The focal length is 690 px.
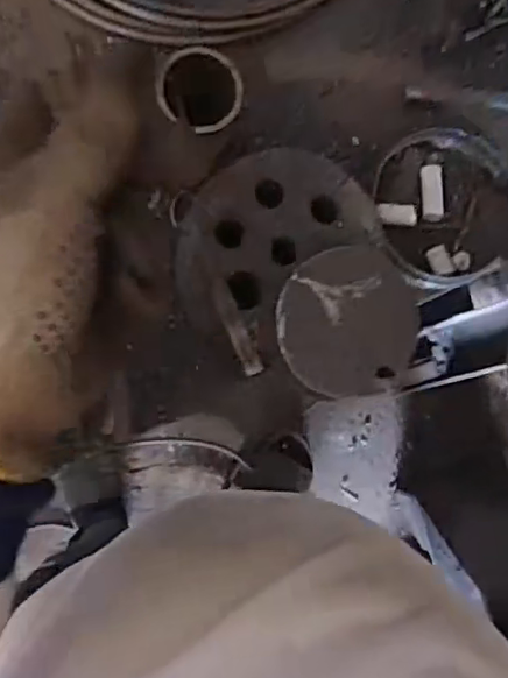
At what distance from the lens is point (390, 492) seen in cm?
133.0

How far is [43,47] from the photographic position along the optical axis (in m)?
0.402

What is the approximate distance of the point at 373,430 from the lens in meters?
1.348

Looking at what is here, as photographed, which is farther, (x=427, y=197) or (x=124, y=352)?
(x=427, y=197)

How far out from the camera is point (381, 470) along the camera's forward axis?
133.6cm

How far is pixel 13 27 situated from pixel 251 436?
96.6 centimetres

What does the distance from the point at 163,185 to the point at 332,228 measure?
104mm

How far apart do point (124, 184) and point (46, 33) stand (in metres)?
0.219

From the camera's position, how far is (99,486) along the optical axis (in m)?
1.245

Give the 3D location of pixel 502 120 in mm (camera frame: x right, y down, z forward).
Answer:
(153, -133, 452)

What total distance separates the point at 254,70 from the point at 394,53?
8.7 cm

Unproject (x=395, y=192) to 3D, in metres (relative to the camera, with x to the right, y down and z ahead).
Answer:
(0.085, -0.087, 0.435)

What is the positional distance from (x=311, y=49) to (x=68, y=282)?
0.928 feet

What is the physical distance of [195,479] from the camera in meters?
1.270

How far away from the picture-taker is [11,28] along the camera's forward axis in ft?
1.315

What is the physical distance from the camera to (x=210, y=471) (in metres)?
1.277

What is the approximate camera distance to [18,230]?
0.205 metres

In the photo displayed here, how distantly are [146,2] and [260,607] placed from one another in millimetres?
344

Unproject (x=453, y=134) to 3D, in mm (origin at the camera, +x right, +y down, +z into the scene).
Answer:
(120, -122, 440)
